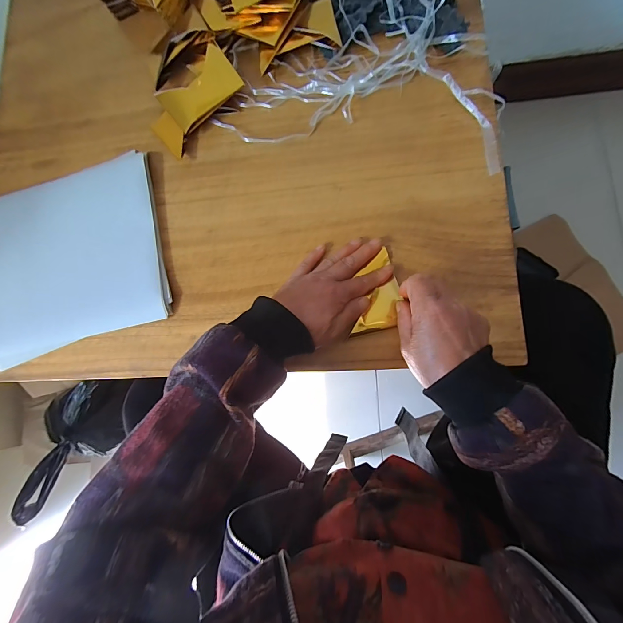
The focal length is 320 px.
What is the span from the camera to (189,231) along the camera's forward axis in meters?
0.402

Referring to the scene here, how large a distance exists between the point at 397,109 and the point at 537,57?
635 millimetres

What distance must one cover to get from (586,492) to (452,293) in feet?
0.635

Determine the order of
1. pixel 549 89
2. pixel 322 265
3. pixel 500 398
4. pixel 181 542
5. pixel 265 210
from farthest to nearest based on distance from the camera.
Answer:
pixel 549 89, pixel 265 210, pixel 322 265, pixel 500 398, pixel 181 542

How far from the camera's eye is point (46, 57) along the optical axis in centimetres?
44.4

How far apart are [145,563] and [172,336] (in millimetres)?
234

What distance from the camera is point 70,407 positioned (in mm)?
659

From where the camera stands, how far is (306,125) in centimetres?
39.5

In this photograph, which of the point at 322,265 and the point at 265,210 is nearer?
the point at 322,265

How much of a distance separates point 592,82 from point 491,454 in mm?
981

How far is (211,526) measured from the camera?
0.863 ft

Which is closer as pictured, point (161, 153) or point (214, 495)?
point (214, 495)

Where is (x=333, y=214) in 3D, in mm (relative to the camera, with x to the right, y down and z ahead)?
(26, -113, 379)

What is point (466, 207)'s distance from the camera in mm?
353

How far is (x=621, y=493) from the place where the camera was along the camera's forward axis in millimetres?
234

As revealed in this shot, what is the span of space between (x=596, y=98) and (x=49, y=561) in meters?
1.196

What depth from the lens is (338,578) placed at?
0.712ft

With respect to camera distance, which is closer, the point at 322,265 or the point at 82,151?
the point at 322,265

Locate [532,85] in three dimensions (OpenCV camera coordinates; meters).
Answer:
(0.536, -0.548, 0.785)

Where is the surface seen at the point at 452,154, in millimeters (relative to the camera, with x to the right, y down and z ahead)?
(160, -179, 368)

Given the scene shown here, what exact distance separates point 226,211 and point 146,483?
295 millimetres

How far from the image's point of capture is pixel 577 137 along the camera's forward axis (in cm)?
81.4

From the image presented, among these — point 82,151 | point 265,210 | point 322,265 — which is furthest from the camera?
point 82,151
